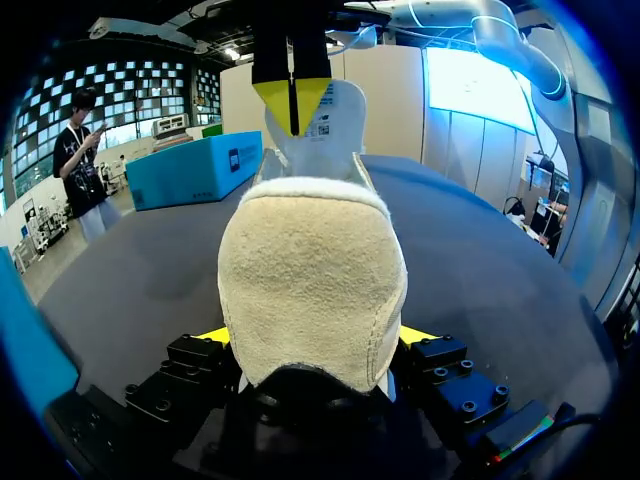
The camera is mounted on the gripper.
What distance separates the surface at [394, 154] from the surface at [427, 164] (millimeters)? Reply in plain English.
The vector from the surface at [394, 154] to the surface at [427, 164] has a length of 373 mm.
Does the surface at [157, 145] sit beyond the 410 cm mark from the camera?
No.
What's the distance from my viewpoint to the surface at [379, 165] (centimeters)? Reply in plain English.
From the lens, the surface at [379, 165] is about 70.1 cm away.
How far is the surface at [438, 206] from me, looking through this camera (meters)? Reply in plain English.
The distance between the lens and the surface at [438, 206] is 0.363 m.
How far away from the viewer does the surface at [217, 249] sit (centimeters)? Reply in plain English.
Looking through the camera, the surface at [217, 249] is about 25.0 cm away.
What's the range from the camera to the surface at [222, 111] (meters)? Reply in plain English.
Relative to the camera, the surface at [222, 111] sits at a depth of 2.113 m.
